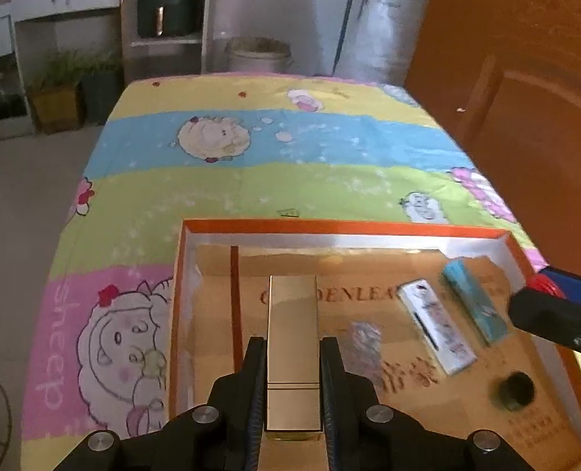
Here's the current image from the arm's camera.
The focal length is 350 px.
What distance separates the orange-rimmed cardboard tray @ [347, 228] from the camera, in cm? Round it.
About 27 centimeters.
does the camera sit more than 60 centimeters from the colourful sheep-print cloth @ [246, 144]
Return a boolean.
False
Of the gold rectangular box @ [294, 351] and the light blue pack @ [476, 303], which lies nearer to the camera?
The gold rectangular box.
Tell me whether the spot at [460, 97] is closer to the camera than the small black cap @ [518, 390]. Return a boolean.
False
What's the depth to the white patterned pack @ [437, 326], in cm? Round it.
About 23 centimeters.
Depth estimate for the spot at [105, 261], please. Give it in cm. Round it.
About 25 centimeters.
